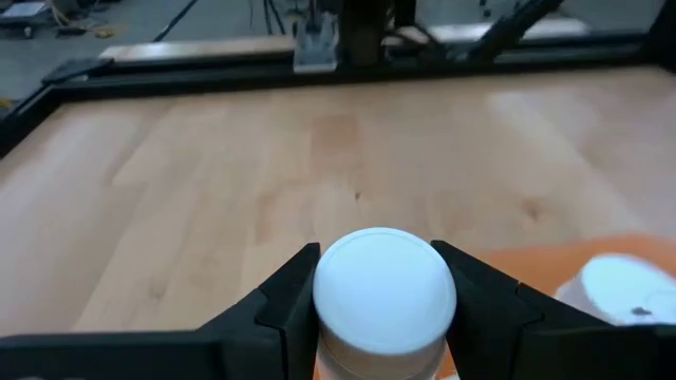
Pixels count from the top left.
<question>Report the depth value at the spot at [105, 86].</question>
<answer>Approx. 15.5 inches</answer>
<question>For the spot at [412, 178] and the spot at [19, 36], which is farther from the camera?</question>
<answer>The spot at [19, 36]</answer>
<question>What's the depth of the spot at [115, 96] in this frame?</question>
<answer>Approx. 15.7 inches</answer>
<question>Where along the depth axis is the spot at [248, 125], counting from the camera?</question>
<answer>Approx. 13.8 inches</answer>
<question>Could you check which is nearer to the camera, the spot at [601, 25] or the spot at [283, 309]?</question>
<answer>The spot at [283, 309]</answer>
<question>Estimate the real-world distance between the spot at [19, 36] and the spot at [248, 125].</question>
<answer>Approx. 151.8 inches</answer>
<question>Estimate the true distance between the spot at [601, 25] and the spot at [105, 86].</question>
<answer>Approx. 25.2 inches</answer>
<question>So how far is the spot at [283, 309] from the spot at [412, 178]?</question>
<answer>Approx. 9.1 inches</answer>
